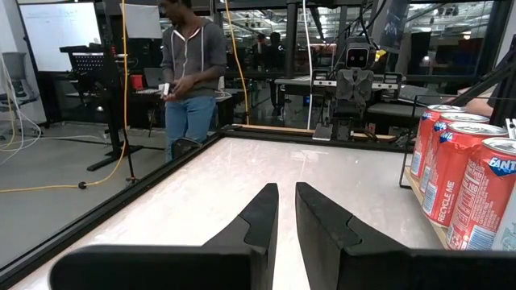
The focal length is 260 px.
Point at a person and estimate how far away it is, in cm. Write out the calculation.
Pixel: (189, 72)
Edges: (165, 80), (218, 79)
Size in pixels = sqrt((218 - 165)^2 + (80 - 79)^2) = 53 px
True size ≈ 39.4 cm
Depth = focal length * true size / size in pixels = 260 * 39.4 / 53 = 193.3 cm
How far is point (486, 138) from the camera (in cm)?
26.3
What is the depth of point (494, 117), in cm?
61.9
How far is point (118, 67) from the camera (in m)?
2.09
